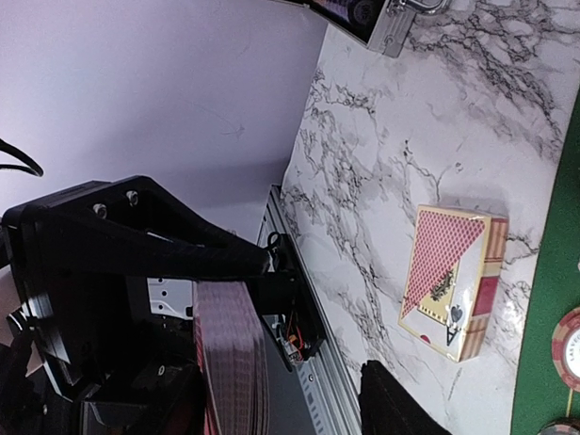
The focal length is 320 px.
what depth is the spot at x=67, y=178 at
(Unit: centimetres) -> It's 48.0 centimetres away.
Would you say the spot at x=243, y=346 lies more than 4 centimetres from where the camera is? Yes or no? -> Yes.
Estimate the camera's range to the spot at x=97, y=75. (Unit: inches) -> 15.6 inches or so.
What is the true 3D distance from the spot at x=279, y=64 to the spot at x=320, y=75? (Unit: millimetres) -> 87 millimetres or so.
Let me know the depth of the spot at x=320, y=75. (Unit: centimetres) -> Maybe 42.5 centimetres.
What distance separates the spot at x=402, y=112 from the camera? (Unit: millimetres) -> 262 millimetres.
